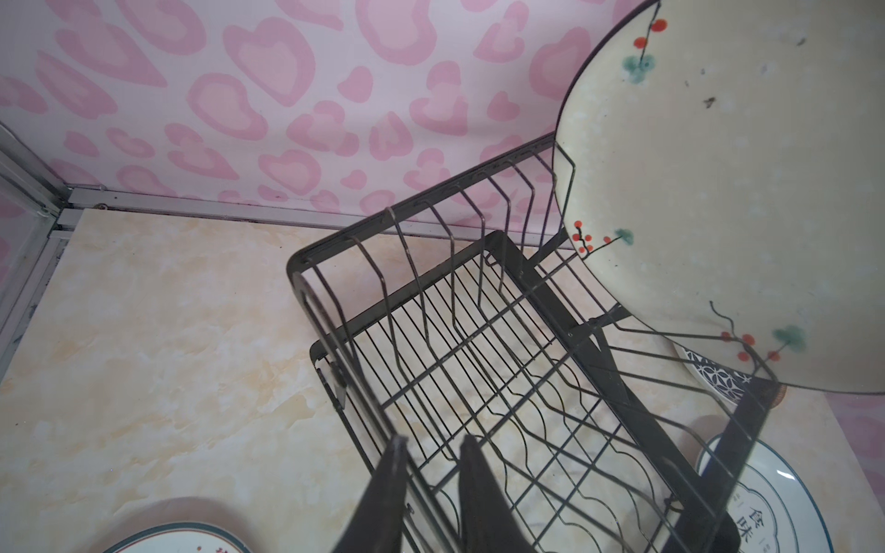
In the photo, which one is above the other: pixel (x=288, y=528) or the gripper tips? the gripper tips
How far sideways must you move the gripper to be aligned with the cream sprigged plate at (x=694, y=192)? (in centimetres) right: 14.9 centimetres
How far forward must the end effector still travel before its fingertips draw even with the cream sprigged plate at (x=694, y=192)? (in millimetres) roughly 114 millimetres
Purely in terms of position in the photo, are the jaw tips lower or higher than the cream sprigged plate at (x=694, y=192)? lower
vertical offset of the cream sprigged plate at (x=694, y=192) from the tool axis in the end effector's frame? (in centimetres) up: 4.9 centimetres
